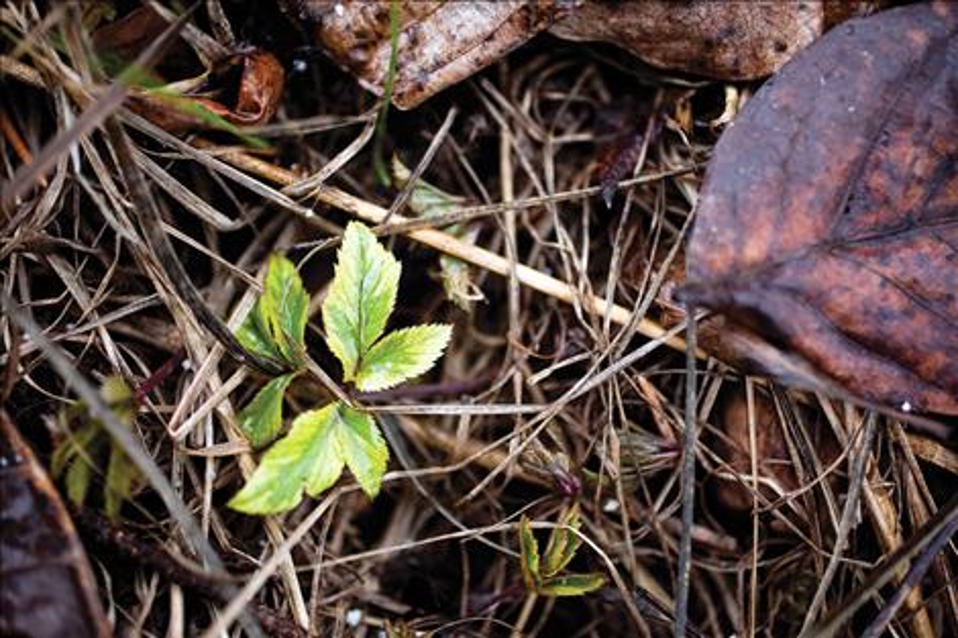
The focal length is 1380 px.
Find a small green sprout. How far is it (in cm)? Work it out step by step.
Location: (357, 361)
Edges: (284, 510), (374, 235)
Size in the image = √((374 − 284)² + (510 − 235)²) = 289 px
Actual size ≈ 5.1 cm
Distance from the camera = focal length × actual size / size in the image = 1380 × 5.1 / 289 = 24.4 cm
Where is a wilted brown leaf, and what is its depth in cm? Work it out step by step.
Location: (237, 113)
Edges: (137, 113), (284, 78)
Size in the image = √((284 − 137)² + (113 − 78)²) = 151 px
Actual size ≈ 2.9 cm
Distance from the camera = focal length × actual size / size in the image = 1380 × 2.9 / 151 = 26.5 cm
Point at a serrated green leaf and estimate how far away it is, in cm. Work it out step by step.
Location: (359, 296)
Edges: (345, 380), (369, 231)
Size in the image = √((369 − 345)² + (380 − 231)²) = 151 px
Actual size ≈ 2.7 cm
Distance from the camera = focal length × actual size / size in the image = 1380 × 2.7 / 151 = 24.7 cm
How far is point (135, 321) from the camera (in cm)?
26.4
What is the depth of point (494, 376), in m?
0.280
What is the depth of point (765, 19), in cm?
26.0
